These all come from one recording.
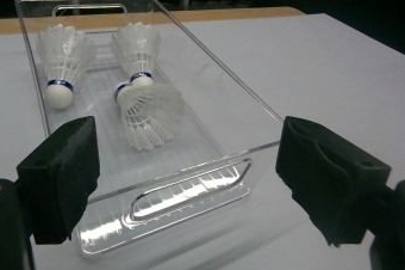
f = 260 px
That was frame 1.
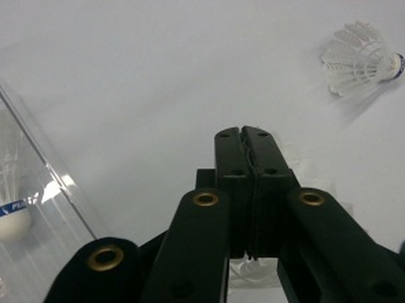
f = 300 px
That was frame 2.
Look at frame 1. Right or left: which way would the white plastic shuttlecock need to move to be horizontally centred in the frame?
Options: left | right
right
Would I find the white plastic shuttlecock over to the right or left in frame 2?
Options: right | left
right
